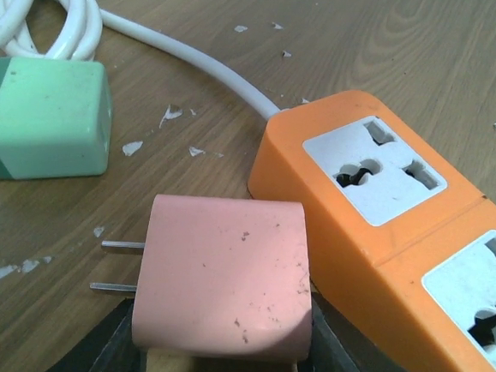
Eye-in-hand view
Q: To guide a person at the camera from the orange power strip at pixel (400, 234) to the plug at pixel (31, 118), do I say go left or right?
(a) left
(b) right
A: a
Q: If the wrist rolled 180 degrees so the camera is upside down, would the plug at pixel (31, 118) show up to the right or left of the orange power strip at pixel (400, 234)?
(a) right
(b) left
A: a
Q: Turn the image a quarter turn anticlockwise: which of the plug at pixel (31, 118) or the pink adapter at pixel (224, 285) is then nearer the left-hand edge?
(a) the pink adapter
(b) the plug
A: b
